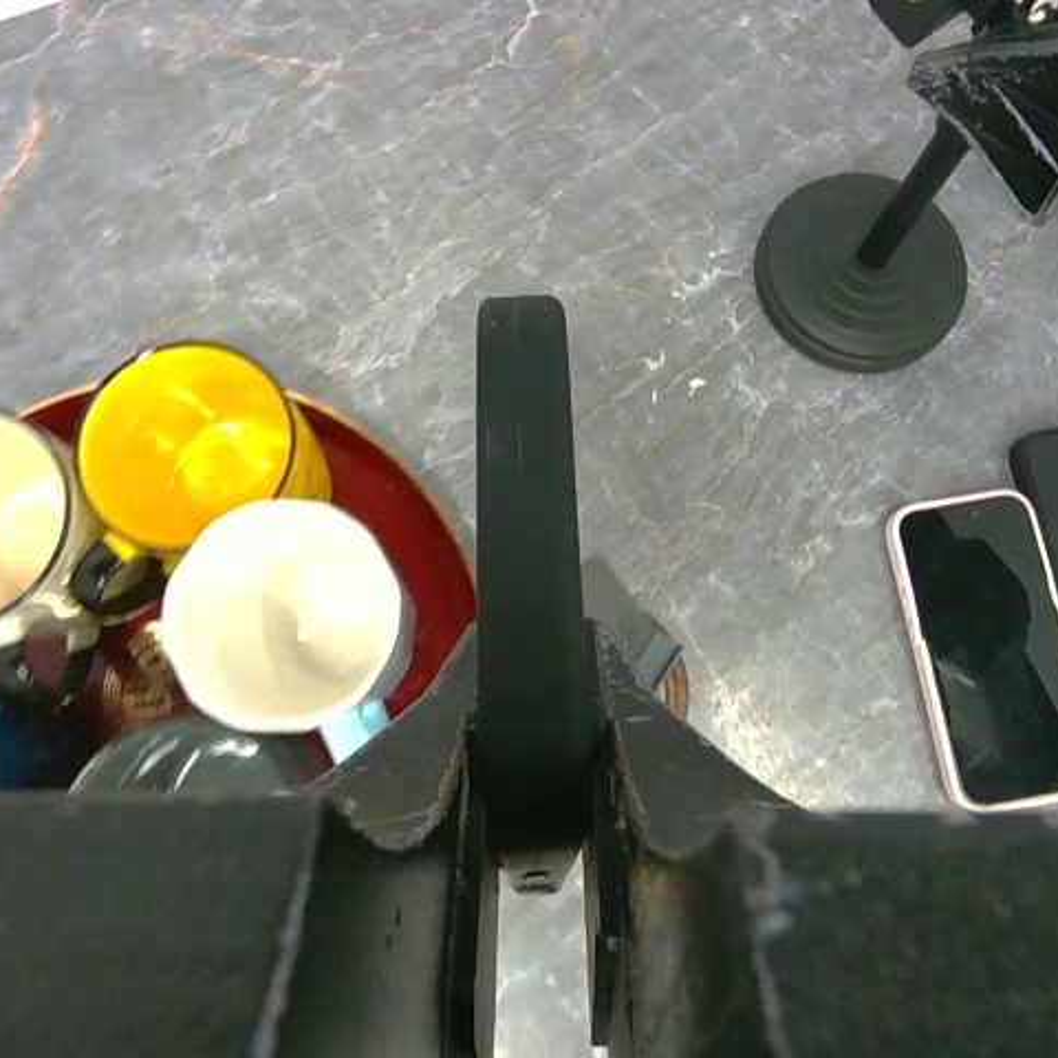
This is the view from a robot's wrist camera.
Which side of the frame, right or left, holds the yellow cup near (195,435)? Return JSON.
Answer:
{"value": "left"}
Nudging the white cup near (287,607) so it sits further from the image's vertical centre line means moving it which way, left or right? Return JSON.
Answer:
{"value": "left"}
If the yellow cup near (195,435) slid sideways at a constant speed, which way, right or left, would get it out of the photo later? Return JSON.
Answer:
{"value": "right"}
